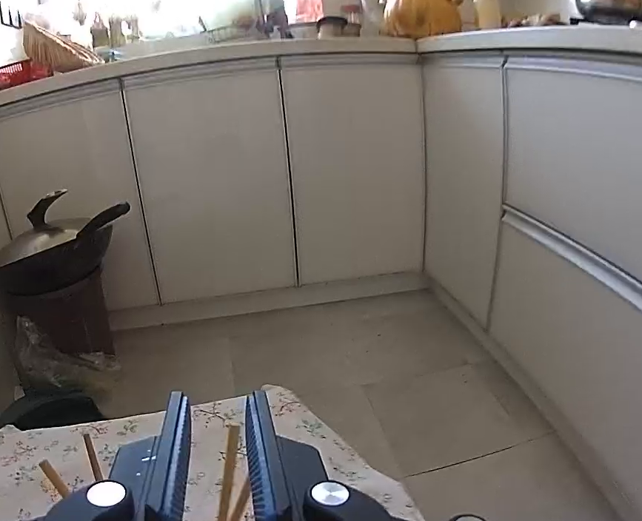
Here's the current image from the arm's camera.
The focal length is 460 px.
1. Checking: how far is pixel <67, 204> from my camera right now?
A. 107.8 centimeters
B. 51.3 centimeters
A
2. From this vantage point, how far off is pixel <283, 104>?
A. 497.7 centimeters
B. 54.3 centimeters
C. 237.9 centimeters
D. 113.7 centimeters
D
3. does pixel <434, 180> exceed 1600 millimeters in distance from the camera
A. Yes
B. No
B
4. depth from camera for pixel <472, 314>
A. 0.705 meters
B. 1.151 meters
B
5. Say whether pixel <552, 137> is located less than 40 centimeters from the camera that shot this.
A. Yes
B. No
B
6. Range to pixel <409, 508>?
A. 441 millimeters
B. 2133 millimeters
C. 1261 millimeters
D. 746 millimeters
A
